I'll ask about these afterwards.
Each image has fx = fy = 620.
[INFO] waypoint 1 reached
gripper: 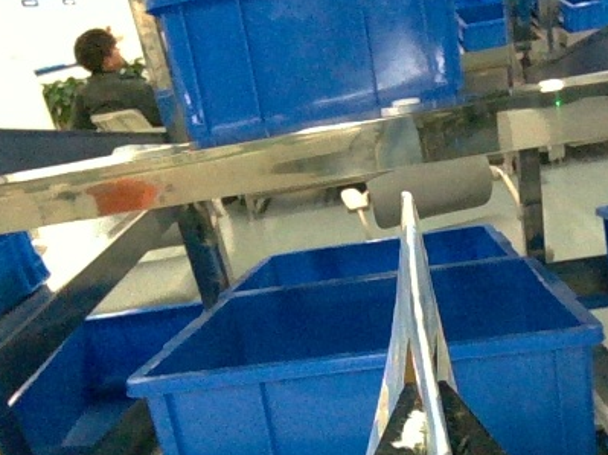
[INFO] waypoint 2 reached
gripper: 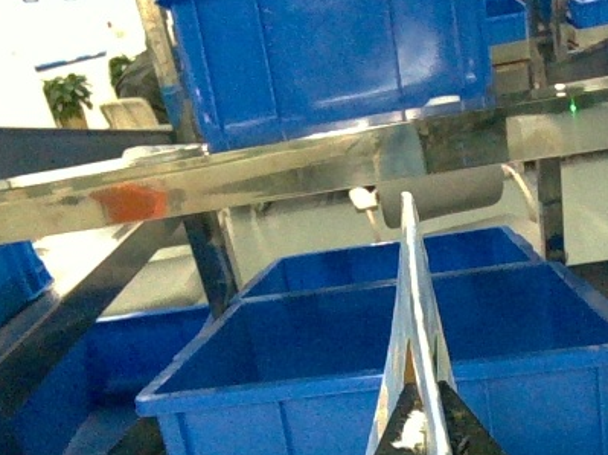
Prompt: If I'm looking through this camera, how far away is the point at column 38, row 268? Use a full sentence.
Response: The distance from the camera to the point at column 38, row 268 is 864 mm.

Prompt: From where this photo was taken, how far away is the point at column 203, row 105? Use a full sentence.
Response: From the lens, the point at column 203, row 105 is about 703 mm away.

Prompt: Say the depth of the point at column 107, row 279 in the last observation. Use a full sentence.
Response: The depth of the point at column 107, row 279 in the last observation is 899 mm.

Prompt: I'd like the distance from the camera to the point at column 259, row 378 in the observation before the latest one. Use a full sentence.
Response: In camera coordinates, the point at column 259, row 378 in the observation before the latest one has a depth of 607 mm.

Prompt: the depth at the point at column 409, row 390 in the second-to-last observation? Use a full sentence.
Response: The point at column 409, row 390 in the second-to-last observation appears at a camera distance of 88 mm.

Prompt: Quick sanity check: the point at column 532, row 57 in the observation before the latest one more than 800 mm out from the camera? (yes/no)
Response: yes

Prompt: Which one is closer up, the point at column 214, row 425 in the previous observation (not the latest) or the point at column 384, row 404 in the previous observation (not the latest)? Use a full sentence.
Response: Comparing how far the point at column 214, row 425 in the previous observation (not the latest) and the point at column 384, row 404 in the previous observation (not the latest) are from the camera, the nearer is the point at column 384, row 404 in the previous observation (not the latest).

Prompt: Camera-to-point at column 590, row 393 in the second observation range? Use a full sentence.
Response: The estimated depth of the point at column 590, row 393 in the second observation from the camera is 517 mm.

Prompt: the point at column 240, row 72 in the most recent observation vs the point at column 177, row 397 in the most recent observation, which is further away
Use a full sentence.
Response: Of the pair the point at column 240, row 72 in the most recent observation and the point at column 177, row 397 in the most recent observation, the one farther out is the point at column 240, row 72 in the most recent observation.

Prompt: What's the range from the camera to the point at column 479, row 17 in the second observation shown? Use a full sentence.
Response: Relative to the camera, the point at column 479, row 17 in the second observation shown sits at a depth of 637 mm.

